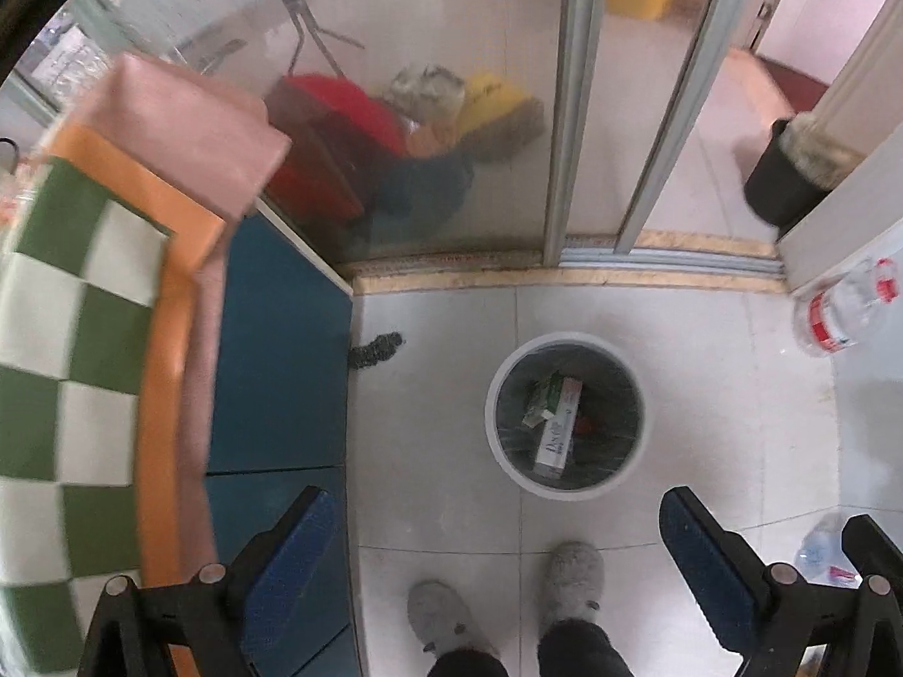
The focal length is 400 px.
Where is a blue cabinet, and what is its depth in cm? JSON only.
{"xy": [279, 347], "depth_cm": 51.3}
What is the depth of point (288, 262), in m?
0.529
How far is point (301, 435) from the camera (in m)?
0.576
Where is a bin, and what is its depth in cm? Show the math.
Pixel: (501, 382)
Edges: (565, 333), (565, 501)
Size in the image = 501 − 333 = 168 px
Actual size ≈ 24.8 cm
Distance from the camera = focal length × actual size / size in the image = 400 × 24.8 / 168 = 59.0 cm
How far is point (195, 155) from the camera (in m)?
0.252
